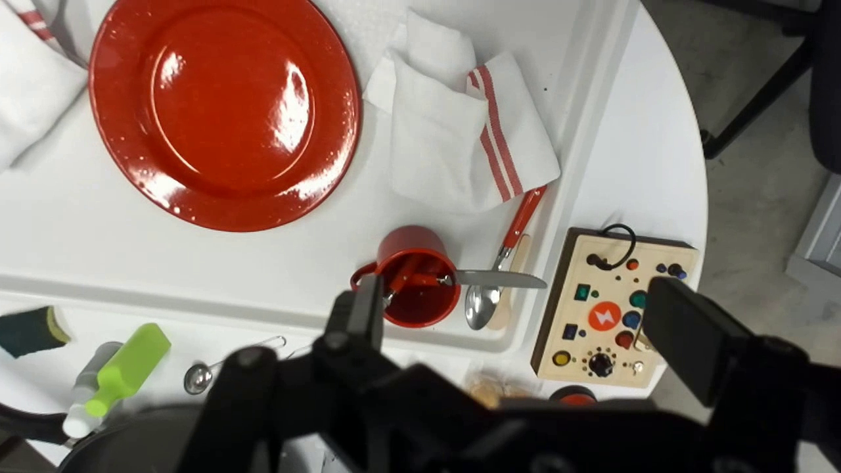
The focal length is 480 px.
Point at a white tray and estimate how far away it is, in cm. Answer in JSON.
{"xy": [97, 250], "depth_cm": 53.2}
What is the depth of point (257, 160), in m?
0.506
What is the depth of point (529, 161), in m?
0.481
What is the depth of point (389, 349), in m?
0.611
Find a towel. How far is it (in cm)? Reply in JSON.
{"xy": [465, 100], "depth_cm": 40.3}
